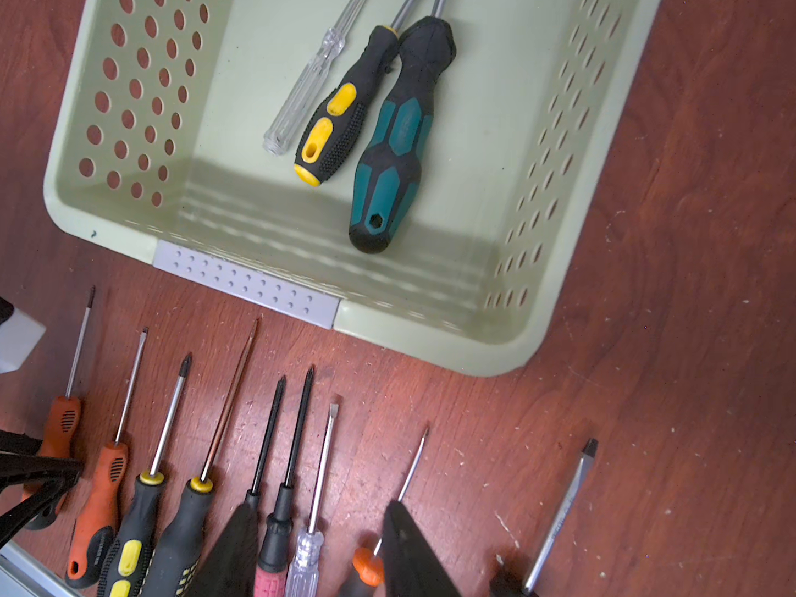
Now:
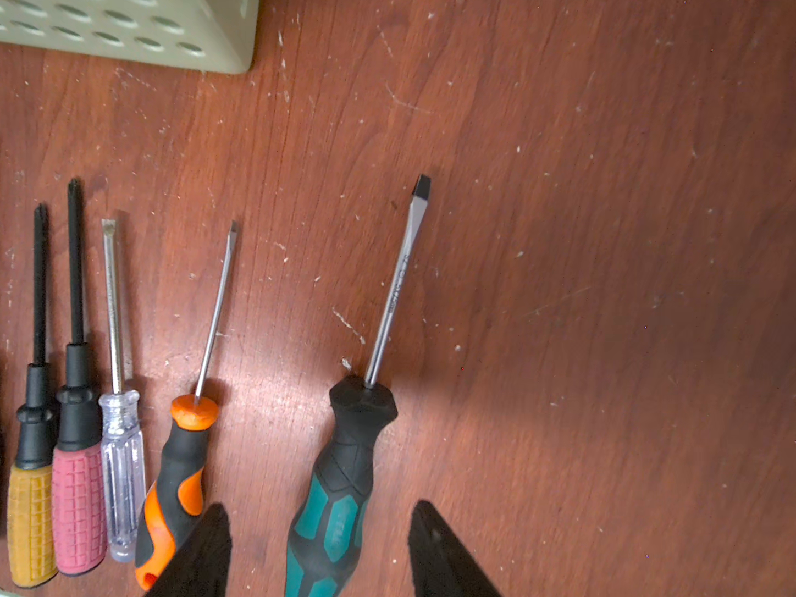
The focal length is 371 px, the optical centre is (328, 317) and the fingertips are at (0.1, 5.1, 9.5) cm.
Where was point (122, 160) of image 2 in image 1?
[348, 361]
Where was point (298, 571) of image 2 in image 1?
out of view
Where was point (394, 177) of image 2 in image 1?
[562, 425]
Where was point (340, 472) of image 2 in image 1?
out of view
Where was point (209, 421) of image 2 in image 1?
[378, 579]
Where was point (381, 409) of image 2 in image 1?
out of view
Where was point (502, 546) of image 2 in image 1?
out of view
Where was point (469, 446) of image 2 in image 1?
out of view
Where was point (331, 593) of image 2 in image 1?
out of view
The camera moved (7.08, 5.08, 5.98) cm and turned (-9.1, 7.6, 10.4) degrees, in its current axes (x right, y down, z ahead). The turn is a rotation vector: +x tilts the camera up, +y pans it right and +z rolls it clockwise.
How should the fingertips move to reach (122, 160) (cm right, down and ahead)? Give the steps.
Match in image 1: (348, 361)
Lens distortion: small
Corrected for the turn = (348, 361) rotated by (9.1, -7.6, -10.4) degrees = (301, 302)
Parallax in x = 301 - 122 = 179 px
Pixels from centre = 301 - 328 = -27 px
Depth = (focal length * move right - pixels from centre * move ahead) / parallax = (371 * 7.08 - (-27) * 5.98) / 179 = (2626.68 - (-161.46)) / 179 = 2788.14 / 179 = 15.6 cm
Right of the camera ≈ -8.7 cm
Down from the camera ≈ -6.1 cm
From the fingertips = (right, down, depth) - fingertips = (-8.7, -6.1, 15.6) - (0.1, 5.1, 9.5) = (-8.8, -11.2, 6.1) cm
Between the fingers? no
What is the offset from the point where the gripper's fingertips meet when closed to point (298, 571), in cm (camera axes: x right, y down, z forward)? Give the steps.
Match in image 1: out of view, so can't triangulate
Estimated depth ≈ 14.6 cm
Right of the camera ≈ -1.2 cm
Down from the camera ≈ 9.4 cm
From the fingertips = (right, down, depth) - fingertips = (-1.2, 9.4, 14.6) - (0.1, 5.1, 9.5) = (-1.3, 4.3, 5.1) cm
Between the fingers? no
